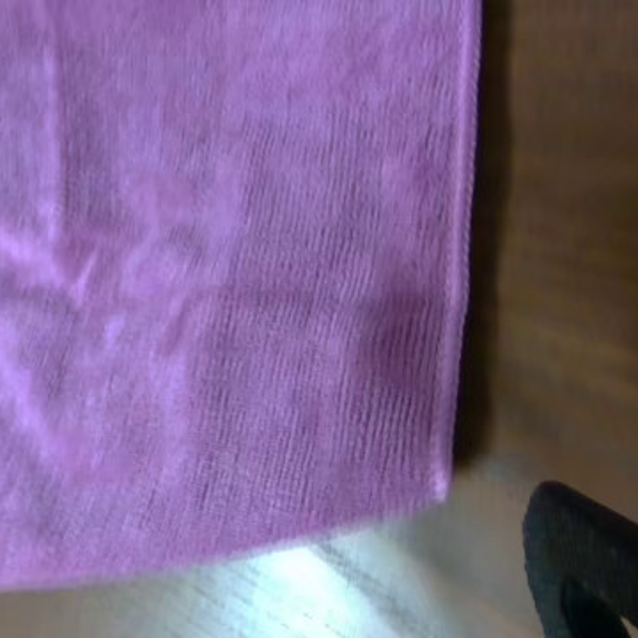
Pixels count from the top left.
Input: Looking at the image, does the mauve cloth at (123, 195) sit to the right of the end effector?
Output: no
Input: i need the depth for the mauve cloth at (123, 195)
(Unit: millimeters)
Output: 199 mm
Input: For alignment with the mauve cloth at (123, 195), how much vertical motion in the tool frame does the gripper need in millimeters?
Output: up by 27 mm
